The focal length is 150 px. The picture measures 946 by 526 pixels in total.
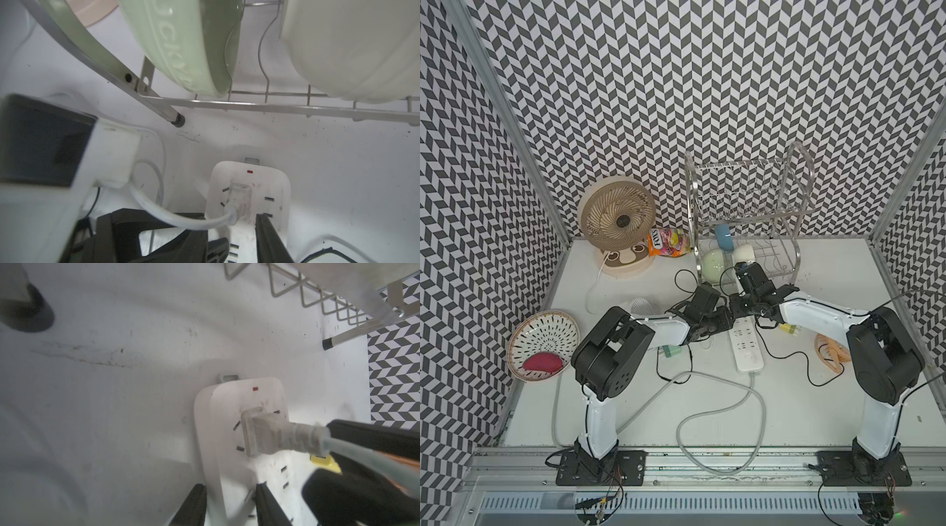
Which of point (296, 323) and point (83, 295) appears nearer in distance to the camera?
point (83, 295)

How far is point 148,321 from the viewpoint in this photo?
9.4 centimetres

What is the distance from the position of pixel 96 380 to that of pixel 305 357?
24.9 cm

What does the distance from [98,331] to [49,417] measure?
0.05m

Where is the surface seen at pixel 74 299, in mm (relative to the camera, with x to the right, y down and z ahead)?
(-72, -47, 74)

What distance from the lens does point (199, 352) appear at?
114 millimetres

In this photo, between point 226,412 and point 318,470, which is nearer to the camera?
point 318,470

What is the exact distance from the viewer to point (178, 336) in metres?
0.10

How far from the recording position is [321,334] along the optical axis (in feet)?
0.86

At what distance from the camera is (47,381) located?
68 mm

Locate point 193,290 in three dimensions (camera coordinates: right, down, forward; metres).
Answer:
(-0.018, -0.078, 0.113)

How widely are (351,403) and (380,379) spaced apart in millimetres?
271

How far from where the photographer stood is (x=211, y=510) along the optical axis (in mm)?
98

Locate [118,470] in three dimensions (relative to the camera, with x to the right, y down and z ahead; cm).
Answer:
(-5.5, 3.8, 8.3)

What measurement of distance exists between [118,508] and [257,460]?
0.09 meters

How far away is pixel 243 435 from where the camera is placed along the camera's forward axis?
10.4cm

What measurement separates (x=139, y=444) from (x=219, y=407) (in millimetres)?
54

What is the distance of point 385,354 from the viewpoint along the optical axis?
0.48 m

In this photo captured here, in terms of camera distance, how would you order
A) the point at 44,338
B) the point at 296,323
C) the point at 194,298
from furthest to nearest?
the point at 296,323
the point at 194,298
the point at 44,338

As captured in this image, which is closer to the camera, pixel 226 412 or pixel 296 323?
pixel 226 412

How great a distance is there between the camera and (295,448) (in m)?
0.08

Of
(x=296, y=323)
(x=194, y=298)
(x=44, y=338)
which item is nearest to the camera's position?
(x=44, y=338)

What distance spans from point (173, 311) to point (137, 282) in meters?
0.03
